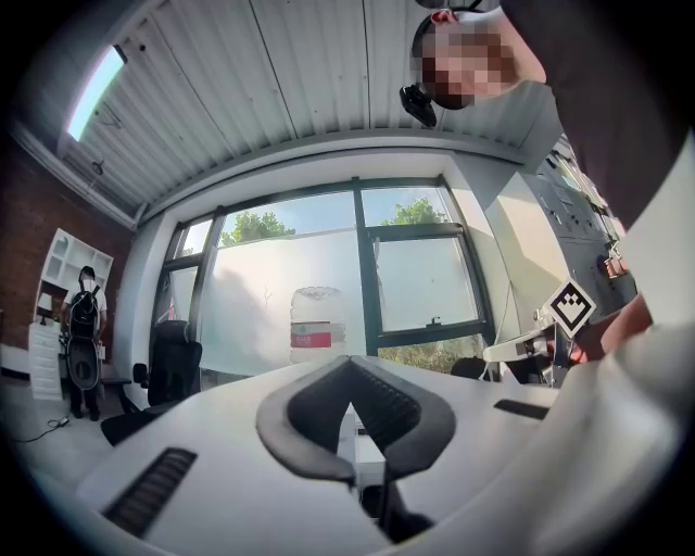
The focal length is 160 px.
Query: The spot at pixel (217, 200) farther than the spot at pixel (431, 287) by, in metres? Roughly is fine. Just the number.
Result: 0.4
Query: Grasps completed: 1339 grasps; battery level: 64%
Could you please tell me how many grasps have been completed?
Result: 1339 grasps have been completed.
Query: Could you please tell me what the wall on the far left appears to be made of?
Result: The wall on the far left appears to be made of brick.
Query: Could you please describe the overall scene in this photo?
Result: This is a wide, fisheye view of an indoor workspace with large windows, a white table and a dark gripper in the foreground. A clear bottle with a label stands beyond the gripper, and a person whose face is blurred leans in at the upper right. Another person stands at the left near some white shelving, and there is an office chair by the windows.
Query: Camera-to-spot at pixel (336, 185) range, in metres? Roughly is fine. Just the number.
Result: 1.5
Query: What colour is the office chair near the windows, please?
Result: The office chair is black.
